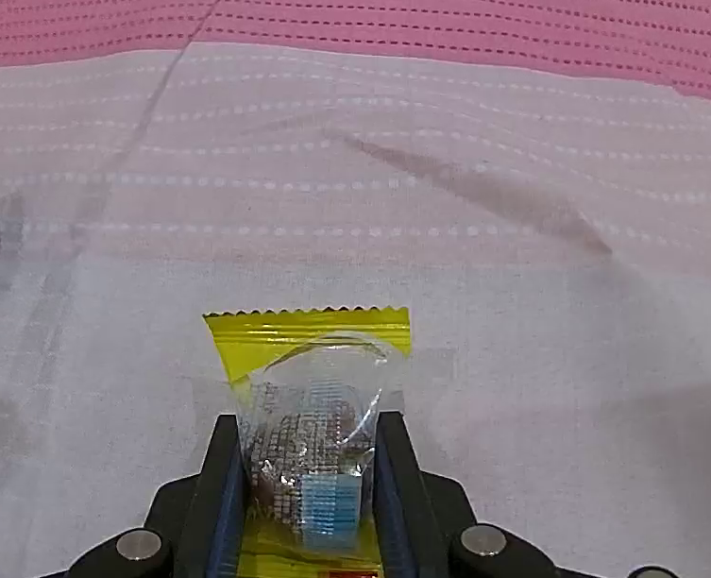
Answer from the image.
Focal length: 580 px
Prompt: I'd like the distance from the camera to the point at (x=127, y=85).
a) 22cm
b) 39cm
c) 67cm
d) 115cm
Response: a

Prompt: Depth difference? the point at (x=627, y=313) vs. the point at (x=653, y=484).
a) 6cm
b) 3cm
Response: b

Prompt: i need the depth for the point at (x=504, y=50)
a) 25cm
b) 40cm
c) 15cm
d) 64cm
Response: a

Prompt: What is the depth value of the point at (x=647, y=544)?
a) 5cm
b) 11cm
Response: b

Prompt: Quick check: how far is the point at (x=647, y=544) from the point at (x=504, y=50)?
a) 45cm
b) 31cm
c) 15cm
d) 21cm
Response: d

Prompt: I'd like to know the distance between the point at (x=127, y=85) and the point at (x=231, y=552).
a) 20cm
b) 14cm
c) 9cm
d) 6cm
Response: a

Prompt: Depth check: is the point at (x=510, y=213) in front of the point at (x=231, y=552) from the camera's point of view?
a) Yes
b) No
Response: b

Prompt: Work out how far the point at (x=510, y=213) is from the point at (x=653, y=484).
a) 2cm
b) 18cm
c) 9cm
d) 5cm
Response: c

